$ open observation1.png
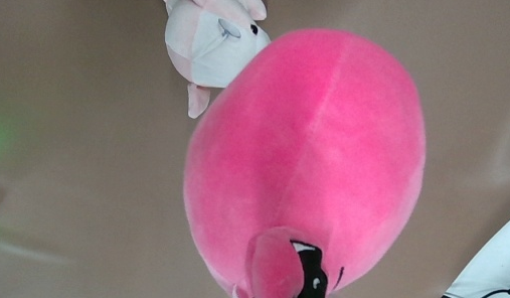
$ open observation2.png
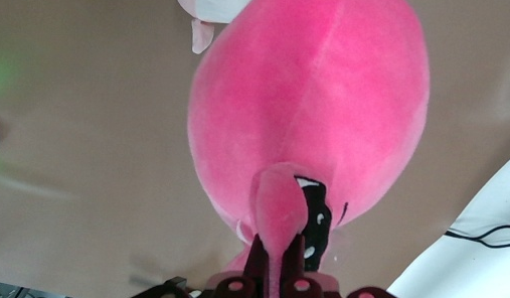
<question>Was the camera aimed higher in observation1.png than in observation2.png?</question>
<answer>yes</answer>
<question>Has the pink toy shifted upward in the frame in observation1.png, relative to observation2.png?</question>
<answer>no</answer>
